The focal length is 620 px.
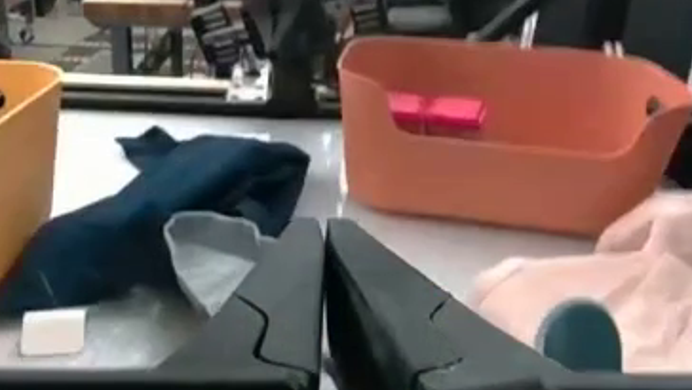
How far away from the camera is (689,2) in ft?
9.680

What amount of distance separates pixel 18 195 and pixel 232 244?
0.512 feet

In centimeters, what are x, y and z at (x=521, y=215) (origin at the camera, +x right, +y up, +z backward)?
(14.1, -1.6, -52.5)

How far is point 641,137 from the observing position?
479 mm

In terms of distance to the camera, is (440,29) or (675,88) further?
(440,29)

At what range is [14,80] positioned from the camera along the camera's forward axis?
0.468 metres

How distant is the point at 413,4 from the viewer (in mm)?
1898

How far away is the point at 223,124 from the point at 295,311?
67.8cm

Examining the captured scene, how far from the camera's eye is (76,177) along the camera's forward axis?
55.6 centimetres

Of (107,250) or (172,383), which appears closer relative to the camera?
(172,383)

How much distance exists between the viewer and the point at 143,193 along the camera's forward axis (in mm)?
496

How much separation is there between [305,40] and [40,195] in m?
0.261

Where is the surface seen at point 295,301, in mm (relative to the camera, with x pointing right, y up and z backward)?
(-6, -12, -74)

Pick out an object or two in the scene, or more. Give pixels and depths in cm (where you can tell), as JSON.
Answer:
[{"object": "navy cloth", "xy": [151, 206], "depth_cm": 39.3}, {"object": "red-orange bin", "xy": [516, 147]}]

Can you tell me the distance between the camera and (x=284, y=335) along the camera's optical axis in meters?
0.065

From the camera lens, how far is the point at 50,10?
4687mm

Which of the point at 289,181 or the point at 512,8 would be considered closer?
the point at 289,181

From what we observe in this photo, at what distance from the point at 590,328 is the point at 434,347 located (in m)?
0.175
